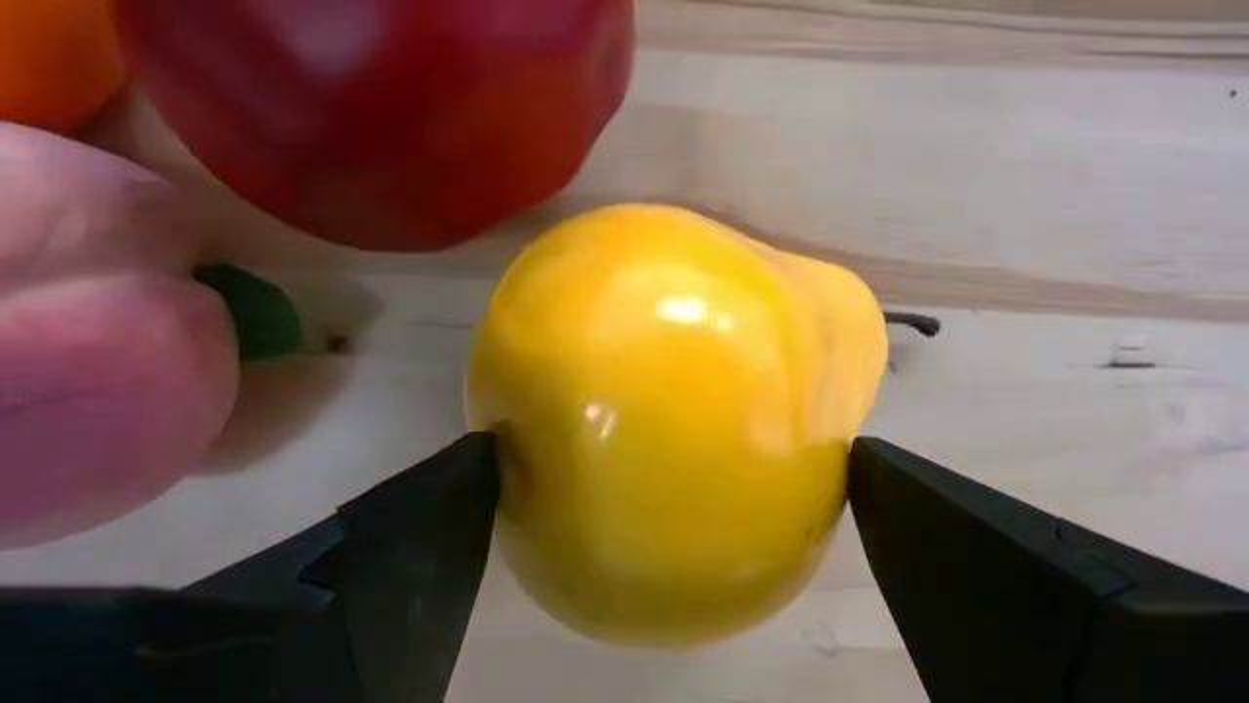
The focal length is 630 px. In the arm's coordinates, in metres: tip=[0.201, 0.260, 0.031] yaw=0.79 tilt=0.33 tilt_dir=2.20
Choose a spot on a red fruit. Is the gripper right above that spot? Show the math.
Red fruit: at (393, 118)
Where the gripper would land: (687, 466)
Error right in the picture: about -0.044 m
Error up in the picture: about 0.053 m
Picture right, in the arm's axes = (cos(yaw), sin(yaw)) = (cos(0.79), sin(0.79)) = (0.704, 0.710)
Picture up, in the arm's axes = (-sin(yaw), cos(yaw)) = (-0.710, 0.704)
Move = error right * picture right + error up * picture up = -0.044 * (0.704, 0.710) + 0.053 * (-0.710, 0.704) = (-0.069, 0.006) m
New position = tip + move = (0.201, 0.260) + (-0.069, 0.006) = (0.132, 0.266) m
Distance to move = sqrt((-0.069)^2 + 0.006^2) = 0.069 m
Lined up (within 0.02 m)? 0.069 >= 0.02, so no
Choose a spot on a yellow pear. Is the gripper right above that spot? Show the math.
Yellow pear: at (684, 350)
Where the gripper would land: (687, 466)
Error right in the picture: about -0.003 m
Error up in the picture: about 0.020 m
Picture right, in the arm's axes = (cos(yaw), sin(yaw)) = (cos(0.79), sin(0.79)) = (0.704, 0.710)
Picture up, in the arm's axes = (-sin(yaw), cos(yaw)) = (-0.710, 0.704)
Move = error right * picture right + error up * picture up = -0.003 * (0.704, 0.710) + 0.020 * (-0.710, 0.704) = (-0.016, 0.012) m
New position = tip + move = (0.201, 0.260) + (-0.016, 0.012) = (0.185, 0.272) m
Distance to move = sqrt((-0.016)^2 + 0.012^2) = 0.02000 m
Lined up (within 0.02 m)? 0.02000 >= 0.02, so no
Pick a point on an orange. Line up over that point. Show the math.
Orange: at (63, 69)
Where the gripper would land: (687, 466)
Error right in the picture: about -0.118 m
Error up in the picture: about 0.075 m
Picture right, in the arm's axes = (cos(yaw), sin(yaw)) = (cos(0.79), sin(0.79)) = (0.704, 0.710)
Picture up, in the arm's axes = (-sin(yaw), cos(yaw)) = (-0.710, 0.704)
Move = error right * picture right + error up * picture up = -0.118 * (0.704, 0.710) + 0.075 * (-0.710, 0.704) = (-0.136, -0.031) m
New position = tip + move = (0.201, 0.260) + (-0.136, -0.031) = (0.065, 0.229) m
Distance to move = sqrt((-0.136)^2 + (-0.031)^2) = 0.139 m
Lined up to begin with (within 0.02 m)? 0.139 >= 0.02, so no
